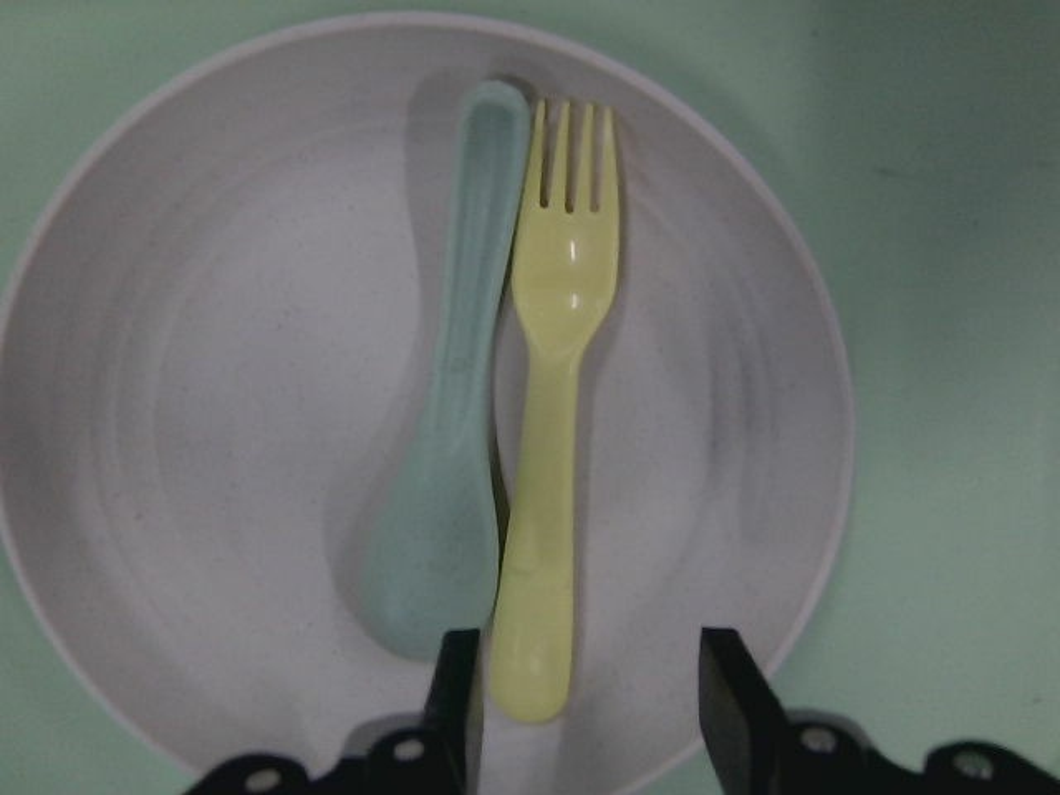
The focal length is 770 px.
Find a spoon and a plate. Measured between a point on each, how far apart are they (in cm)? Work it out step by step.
Spoon: at (428, 570), depth ~ 20.0 cm
Plate: at (222, 305), depth ~ 18.7 cm
Offset in the image plane ~ 8.3 cm
Depth offset = 20.0 - 18.7 = 1.3 cm
Total distance = sqrt(offset in the image plane**2 + depth offset**2) = sqrt(8.3**2 + 1.3**2) = 8.4 cm
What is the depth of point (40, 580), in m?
0.178
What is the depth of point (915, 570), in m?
0.220
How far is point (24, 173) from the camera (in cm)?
17.9
